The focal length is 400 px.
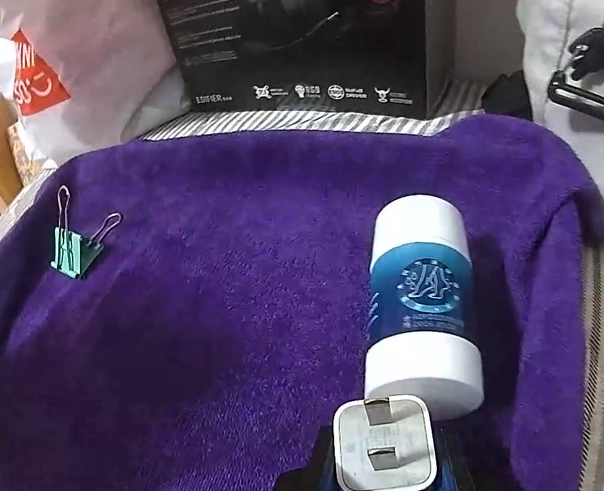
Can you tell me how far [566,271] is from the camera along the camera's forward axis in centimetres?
11.4

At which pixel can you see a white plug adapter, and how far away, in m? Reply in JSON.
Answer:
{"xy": [385, 456], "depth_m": 0.092}

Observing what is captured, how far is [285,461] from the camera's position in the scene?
12.2 cm

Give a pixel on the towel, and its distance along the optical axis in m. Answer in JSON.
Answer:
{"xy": [197, 337], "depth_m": 0.169}

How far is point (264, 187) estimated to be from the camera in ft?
0.719

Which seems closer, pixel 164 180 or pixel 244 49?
pixel 164 180

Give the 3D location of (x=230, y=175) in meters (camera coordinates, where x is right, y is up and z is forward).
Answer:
(-0.041, 0.041, 0.227)

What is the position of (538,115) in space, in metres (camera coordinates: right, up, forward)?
(0.106, 0.068, 0.161)

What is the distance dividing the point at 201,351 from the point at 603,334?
0.169 metres

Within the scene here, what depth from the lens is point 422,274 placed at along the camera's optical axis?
0.119 metres

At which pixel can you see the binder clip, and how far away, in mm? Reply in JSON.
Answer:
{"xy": [76, 252], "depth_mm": 221}

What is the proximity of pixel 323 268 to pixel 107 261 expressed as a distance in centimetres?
13.7

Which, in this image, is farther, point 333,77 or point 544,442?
point 333,77

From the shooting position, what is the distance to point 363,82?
265 mm

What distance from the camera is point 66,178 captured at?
275mm

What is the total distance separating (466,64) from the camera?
29.9 cm

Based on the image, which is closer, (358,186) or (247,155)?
(358,186)

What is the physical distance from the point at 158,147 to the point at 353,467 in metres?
0.221

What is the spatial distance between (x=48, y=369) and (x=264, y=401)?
134 mm

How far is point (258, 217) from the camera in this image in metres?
0.213
